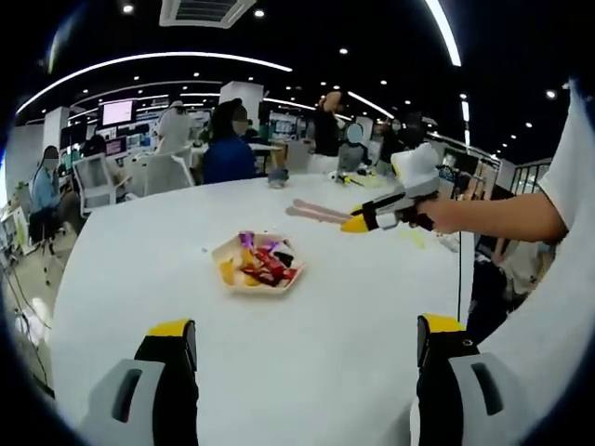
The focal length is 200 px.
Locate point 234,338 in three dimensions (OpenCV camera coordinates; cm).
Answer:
(-11.0, 17.8, 26.9)

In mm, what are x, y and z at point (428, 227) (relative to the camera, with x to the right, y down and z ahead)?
(210, -2, 282)

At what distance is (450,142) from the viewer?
3984 millimetres

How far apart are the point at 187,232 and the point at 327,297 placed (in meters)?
0.442

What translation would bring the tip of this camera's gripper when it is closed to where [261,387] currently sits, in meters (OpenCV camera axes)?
(-0.054, 0.170, 0.078)

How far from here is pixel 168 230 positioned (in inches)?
20.20

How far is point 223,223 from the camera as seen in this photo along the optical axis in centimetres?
60.2

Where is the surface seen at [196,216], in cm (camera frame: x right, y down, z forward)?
(-37.1, -4.0, 61.8)

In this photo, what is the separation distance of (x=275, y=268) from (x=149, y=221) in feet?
1.671

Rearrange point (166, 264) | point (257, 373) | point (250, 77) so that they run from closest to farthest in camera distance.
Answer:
point (257, 373) < point (166, 264) < point (250, 77)

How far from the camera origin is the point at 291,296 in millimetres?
373

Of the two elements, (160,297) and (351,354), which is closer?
(351,354)

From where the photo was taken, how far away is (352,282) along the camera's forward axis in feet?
1.415

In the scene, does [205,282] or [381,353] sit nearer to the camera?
[381,353]

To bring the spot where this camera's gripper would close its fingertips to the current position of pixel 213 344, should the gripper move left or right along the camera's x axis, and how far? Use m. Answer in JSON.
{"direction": "left", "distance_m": 0.139}

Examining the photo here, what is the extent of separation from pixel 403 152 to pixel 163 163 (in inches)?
59.77

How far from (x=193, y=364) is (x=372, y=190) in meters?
1.329

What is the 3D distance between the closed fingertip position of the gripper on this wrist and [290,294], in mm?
269

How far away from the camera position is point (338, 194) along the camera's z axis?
1036 mm

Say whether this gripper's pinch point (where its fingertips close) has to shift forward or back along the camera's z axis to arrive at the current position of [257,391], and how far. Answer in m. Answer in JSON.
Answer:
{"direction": "forward", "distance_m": 0.071}

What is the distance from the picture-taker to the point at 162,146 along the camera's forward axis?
1.532m

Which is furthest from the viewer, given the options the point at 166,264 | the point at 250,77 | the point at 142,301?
the point at 250,77

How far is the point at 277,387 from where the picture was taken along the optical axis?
8.11 inches

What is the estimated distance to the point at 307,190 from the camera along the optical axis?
1.020 meters

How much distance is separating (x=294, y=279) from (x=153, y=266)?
0.343 m

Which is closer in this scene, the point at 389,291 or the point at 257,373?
the point at 257,373

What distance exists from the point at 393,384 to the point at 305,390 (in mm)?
139
